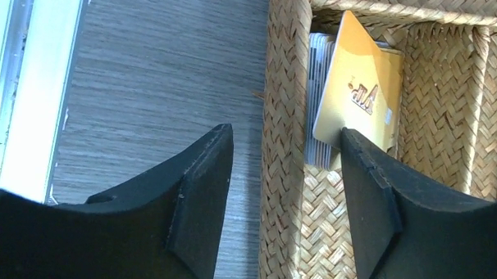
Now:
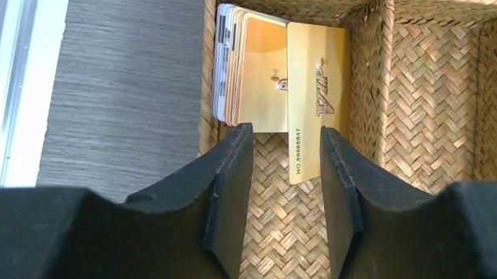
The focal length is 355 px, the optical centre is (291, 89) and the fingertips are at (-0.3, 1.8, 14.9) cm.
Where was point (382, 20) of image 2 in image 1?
[474, 50]
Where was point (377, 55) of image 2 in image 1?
[460, 83]
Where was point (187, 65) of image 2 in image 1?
[242, 48]
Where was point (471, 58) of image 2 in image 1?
out of view
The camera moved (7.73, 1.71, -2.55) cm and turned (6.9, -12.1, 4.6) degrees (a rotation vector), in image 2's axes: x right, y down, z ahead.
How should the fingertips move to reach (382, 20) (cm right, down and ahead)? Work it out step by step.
In image 1: (474, 50)
Lens distortion: small
With the camera's turn undone = (474, 50) rotated by (-6.9, 12.1, -4.6) degrees = (577, 71)
Shift in x = 577 - 382 = 195 px
Pixels from centre = 577 - 291 = 286 px
Depth = (focal length * move right - pixels from centre * move ahead) / shift = (355 * 7.73 - 286 * (-2.55)) / 195 = (2744.15 - (-729.3)) / 195 = 3473.45 / 195 = 17.8 cm
Right of the camera = (x - centre x) * depth / focal length = (382 - 291) * 17.8 / 355 = 4.6 cm
Down from the camera = (y - centre y) * depth / focal length = (20 - 89) * 17.8 / 355 = -3.5 cm
Offset = (right, down, depth) - fingertips = (4.6, -3.5, 17.8) - (-0.3, 1.8, 14.9) = (4.9, -5.3, 2.9) cm
Is that point where the fingertips would close? no
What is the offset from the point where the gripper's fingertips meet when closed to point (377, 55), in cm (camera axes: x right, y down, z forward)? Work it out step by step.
In image 1: (460, 83)
Lens distortion: small
With the camera's turn undone = (460, 83) rotated by (-6.9, 12.1, -4.6) degrees = (565, 109)
Shift in x = 565 - 377 = 188 px
Pixels from centre = 565 - 291 = 274 px
Depth = (focal length * move right - pixels from centre * move ahead) / shift = (355 * 7.73 - 274 * (-2.55)) / 188 = (2744.15 - (-698.7)) / 188 = 3442.85 / 188 = 18.3 cm
Right of the camera = (x - centre x) * depth / focal length = (377 - 291) * 18.3 / 355 = 4.4 cm
Down from the camera = (y - centre y) * depth / focal length = (55 - 89) * 18.3 / 355 = -1.8 cm
Offset = (right, down, depth) - fingertips = (4.4, -1.8, 18.3) - (-0.3, 1.8, 14.9) = (4.7, -3.6, 3.4) cm
Is that point where the fingertips would close? no
